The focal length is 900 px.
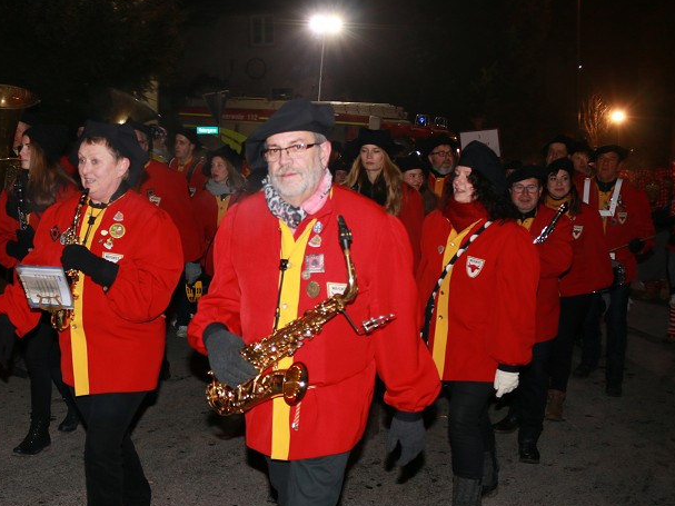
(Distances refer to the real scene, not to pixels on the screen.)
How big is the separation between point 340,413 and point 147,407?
3.94 metres

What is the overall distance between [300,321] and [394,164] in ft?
14.7

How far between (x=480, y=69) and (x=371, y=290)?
136ft

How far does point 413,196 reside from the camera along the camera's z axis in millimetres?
8049

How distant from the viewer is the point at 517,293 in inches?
191

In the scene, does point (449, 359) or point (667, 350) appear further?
point (667, 350)

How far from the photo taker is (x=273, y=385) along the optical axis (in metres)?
3.40

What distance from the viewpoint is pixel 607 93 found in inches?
2080

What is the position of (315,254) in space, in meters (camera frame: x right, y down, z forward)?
(-0.09, 0.00, 3.51)

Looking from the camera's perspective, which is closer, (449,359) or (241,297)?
(241,297)

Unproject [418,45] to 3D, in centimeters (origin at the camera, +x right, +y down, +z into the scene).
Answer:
(388, -1003, 4359)

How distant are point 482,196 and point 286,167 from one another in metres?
1.68

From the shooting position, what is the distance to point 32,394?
601 cm

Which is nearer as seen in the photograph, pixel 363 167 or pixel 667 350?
pixel 363 167

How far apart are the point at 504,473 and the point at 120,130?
3505 millimetres

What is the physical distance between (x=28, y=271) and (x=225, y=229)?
3.28 ft

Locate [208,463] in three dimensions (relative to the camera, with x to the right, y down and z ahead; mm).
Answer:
(-868, 1410, 6043)

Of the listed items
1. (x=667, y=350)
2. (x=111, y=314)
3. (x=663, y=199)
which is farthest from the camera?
(x=663, y=199)

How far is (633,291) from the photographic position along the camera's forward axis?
554 inches

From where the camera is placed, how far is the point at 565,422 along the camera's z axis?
7.33 m

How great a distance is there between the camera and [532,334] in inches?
193

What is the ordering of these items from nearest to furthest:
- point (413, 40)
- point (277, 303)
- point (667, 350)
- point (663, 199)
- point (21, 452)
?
1. point (277, 303)
2. point (21, 452)
3. point (667, 350)
4. point (663, 199)
5. point (413, 40)

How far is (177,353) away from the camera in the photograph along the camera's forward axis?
29.9 ft
